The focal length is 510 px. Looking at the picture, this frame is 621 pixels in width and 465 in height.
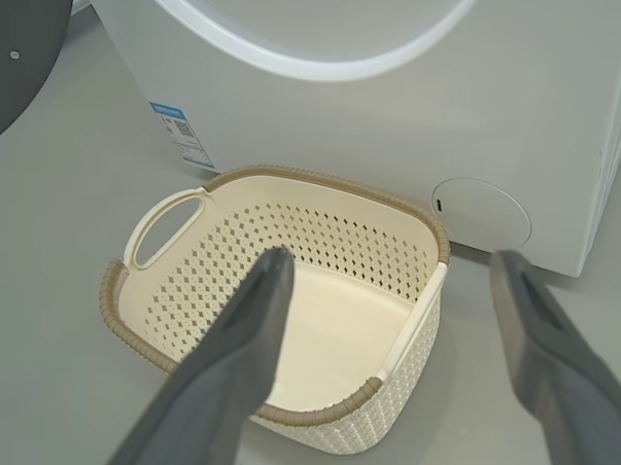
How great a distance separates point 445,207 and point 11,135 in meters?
0.881

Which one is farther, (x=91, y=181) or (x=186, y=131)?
(x=91, y=181)

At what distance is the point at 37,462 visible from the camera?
0.537 metres

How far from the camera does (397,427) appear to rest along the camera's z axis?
0.476 meters

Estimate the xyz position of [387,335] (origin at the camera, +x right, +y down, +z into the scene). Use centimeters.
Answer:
(8.2, 11.1, 54.1)

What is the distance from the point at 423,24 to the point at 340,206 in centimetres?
19.7

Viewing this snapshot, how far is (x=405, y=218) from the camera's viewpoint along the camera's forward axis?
0.488 meters

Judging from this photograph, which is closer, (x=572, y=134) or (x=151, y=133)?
(x=572, y=134)

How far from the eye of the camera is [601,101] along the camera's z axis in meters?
0.363

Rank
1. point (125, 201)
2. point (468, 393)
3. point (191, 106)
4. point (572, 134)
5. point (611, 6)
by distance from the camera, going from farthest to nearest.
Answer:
point (125, 201) → point (191, 106) → point (468, 393) → point (572, 134) → point (611, 6)

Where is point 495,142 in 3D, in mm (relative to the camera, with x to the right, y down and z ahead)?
(164, -82, 442)

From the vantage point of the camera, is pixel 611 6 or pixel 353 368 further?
pixel 353 368

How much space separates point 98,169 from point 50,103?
309mm

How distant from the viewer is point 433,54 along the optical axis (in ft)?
1.357

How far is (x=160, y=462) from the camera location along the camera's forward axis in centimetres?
6.6

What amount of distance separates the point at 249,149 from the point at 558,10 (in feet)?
1.348

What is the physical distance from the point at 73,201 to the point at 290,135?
0.437 meters

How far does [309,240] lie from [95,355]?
0.285 metres

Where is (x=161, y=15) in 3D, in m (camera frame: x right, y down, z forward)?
(-0.157, -0.230, 0.569)

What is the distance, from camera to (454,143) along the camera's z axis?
46.9 centimetres

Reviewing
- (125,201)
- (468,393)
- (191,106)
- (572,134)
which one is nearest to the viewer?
(572,134)

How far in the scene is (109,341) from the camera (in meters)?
0.632

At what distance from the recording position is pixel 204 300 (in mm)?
577
